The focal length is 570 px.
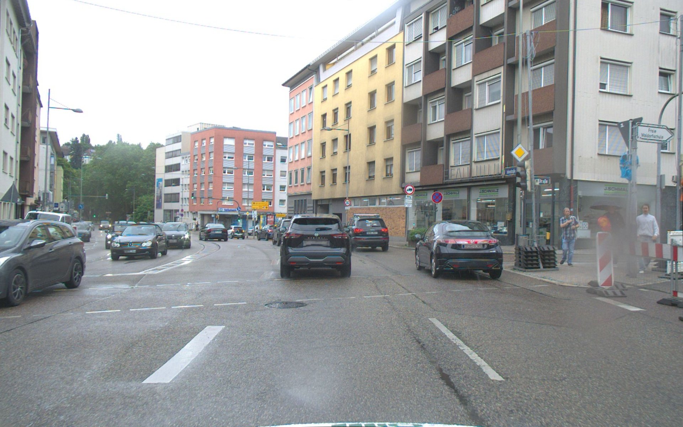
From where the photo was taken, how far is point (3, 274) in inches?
385

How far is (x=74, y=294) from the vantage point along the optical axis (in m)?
11.8

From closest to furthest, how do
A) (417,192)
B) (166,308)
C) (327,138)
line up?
(166,308)
(417,192)
(327,138)

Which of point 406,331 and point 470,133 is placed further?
point 470,133

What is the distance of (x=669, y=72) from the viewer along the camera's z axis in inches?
1180

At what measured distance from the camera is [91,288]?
41.0ft

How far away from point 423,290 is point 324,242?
9.76ft

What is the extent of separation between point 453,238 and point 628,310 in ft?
16.7

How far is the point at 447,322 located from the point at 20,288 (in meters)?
7.36

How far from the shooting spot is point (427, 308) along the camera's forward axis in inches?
380

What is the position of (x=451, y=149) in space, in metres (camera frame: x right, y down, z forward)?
(6.62, -3.62, 36.20)

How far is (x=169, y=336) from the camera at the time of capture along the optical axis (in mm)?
7353

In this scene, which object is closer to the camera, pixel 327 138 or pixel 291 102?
pixel 327 138

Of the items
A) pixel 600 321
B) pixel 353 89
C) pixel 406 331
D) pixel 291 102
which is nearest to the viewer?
pixel 406 331

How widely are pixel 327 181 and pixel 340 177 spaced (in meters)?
3.80

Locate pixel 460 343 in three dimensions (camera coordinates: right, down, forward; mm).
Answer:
(1380, 1548, 6975)

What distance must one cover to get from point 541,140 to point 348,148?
20.8m

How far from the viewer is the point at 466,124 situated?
34118 millimetres

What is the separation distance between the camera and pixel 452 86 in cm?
3632

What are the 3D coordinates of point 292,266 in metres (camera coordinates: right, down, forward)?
(-1.31, 1.30, 13.85)

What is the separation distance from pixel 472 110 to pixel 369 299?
25.1 metres

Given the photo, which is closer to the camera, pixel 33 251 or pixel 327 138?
pixel 33 251

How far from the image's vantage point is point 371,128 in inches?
1895
